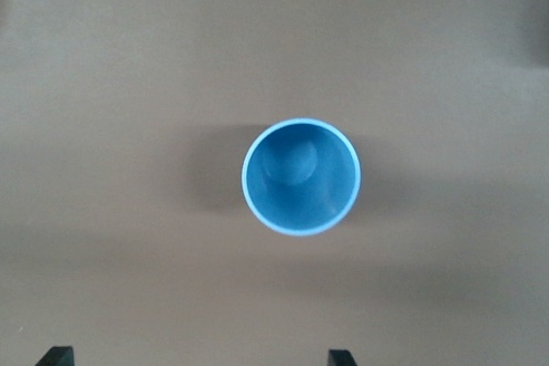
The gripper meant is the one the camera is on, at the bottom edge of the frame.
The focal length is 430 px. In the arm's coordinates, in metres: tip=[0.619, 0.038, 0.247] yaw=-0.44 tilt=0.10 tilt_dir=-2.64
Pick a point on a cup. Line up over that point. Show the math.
Cup: pixel (301, 176)
Going straight down, the gripper lands at: (235, 214)
Gap right in the image ≈ 0.061 m
Gap up in the image ≈ 0.035 m
Image right, in the arm's axes = (cos(yaw), sin(yaw)) = (cos(-0.44), sin(-0.44)) = (0.905, -0.426)
Image up, in the arm's axes = (-sin(yaw), cos(yaw)) = (0.426, 0.905)
Move = gap right * image right + gap up * image up = 0.061 * (0.905, -0.426) + 0.035 * (0.426, 0.905) = (0.070, 0.006) m
New position = tip + move = (0.619, 0.038) + (0.070, 0.006) = (0.689, 0.044) m
Distance to move = sqrt(0.070^2 + 0.006^2) = 0.070 m
Lined up already (within 0.02 m)? 0.070 >= 0.02, so no
